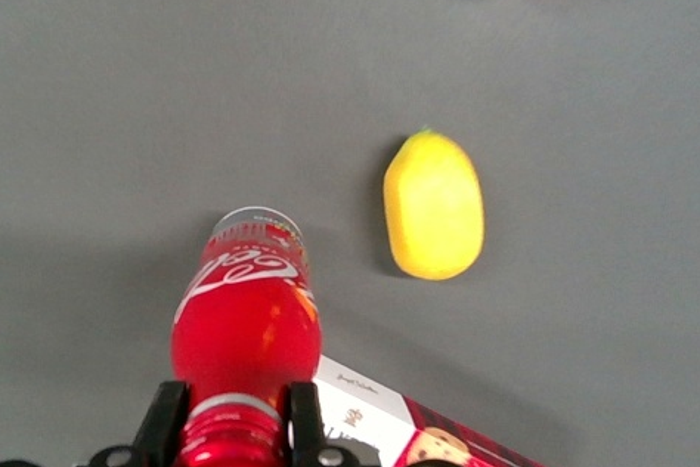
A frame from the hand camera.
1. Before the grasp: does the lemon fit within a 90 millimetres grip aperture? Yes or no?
Yes.
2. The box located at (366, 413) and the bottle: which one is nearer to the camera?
The bottle.
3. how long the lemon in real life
About 83 millimetres.
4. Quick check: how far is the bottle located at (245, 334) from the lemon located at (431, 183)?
About 173 millimetres.
